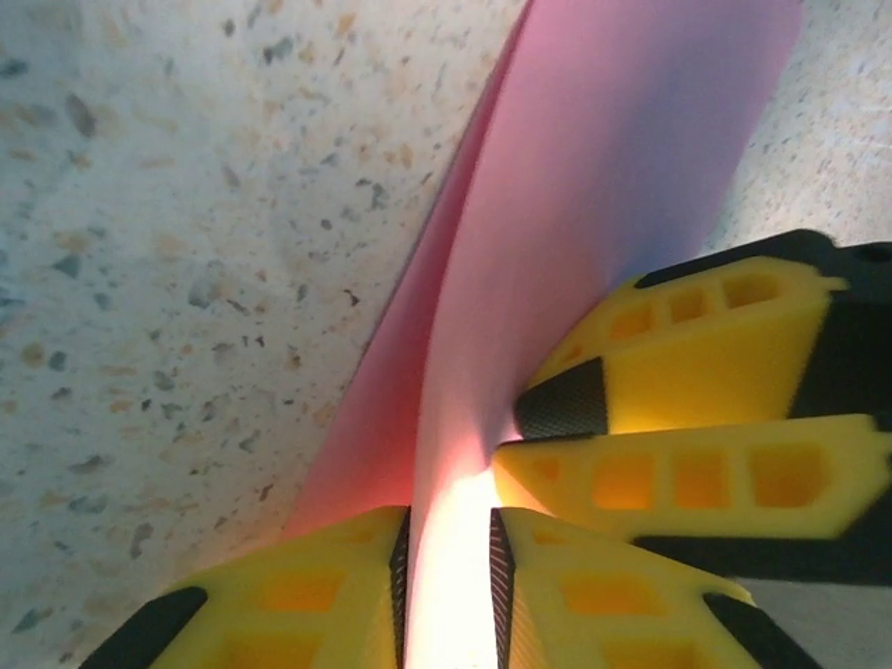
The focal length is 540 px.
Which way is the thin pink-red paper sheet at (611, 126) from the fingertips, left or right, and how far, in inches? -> It's 1.2 in right.
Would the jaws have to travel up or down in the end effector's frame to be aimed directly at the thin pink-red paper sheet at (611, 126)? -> It's up in the gripper's frame.
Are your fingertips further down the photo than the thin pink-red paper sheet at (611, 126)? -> Yes.
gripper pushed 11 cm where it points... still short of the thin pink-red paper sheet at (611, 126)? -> No
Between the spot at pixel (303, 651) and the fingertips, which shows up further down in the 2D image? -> The spot at pixel (303, 651) is further down in the 2D image.
